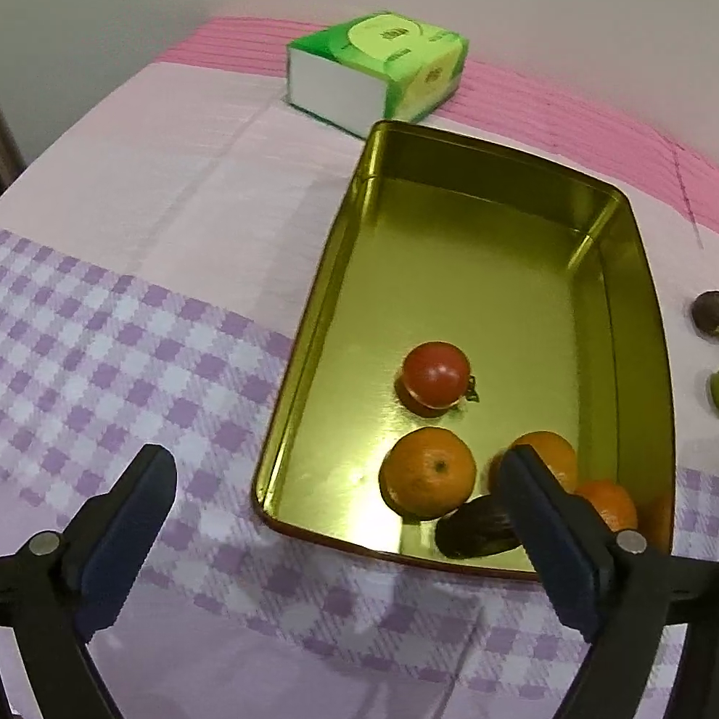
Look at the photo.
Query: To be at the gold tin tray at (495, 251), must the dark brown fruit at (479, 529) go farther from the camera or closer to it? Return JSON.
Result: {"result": "farther"}
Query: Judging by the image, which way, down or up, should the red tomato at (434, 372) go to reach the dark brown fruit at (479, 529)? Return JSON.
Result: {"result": "down"}
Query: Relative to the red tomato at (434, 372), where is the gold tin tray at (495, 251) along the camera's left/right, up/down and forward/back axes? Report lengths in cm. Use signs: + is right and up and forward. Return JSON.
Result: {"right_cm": 5.6, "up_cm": 6.8, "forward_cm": 7.1}
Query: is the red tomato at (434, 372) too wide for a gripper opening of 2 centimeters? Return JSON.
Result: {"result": true}
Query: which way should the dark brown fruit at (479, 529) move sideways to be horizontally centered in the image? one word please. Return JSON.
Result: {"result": "left"}
